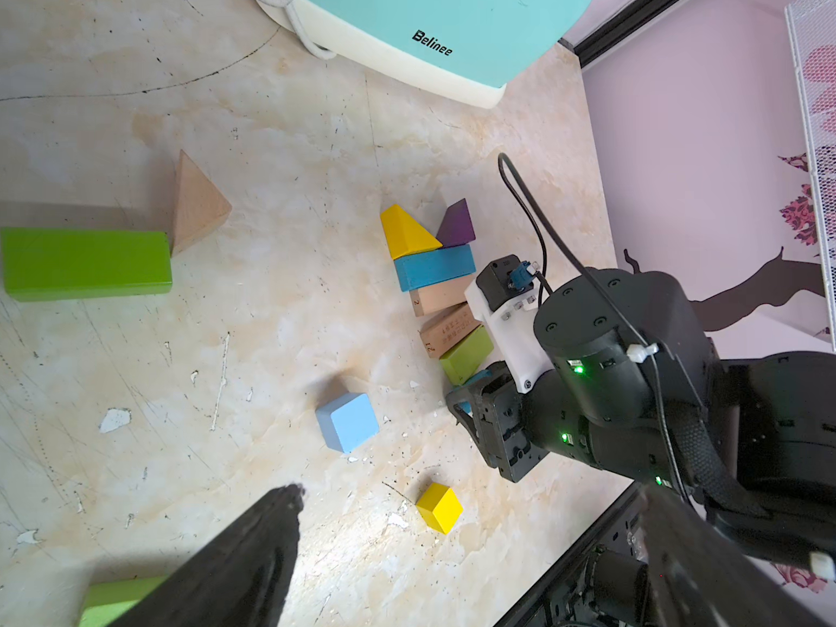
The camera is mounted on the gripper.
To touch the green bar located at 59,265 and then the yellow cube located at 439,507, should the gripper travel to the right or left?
right
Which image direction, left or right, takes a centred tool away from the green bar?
right
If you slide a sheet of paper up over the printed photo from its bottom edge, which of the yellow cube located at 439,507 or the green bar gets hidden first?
the yellow cube
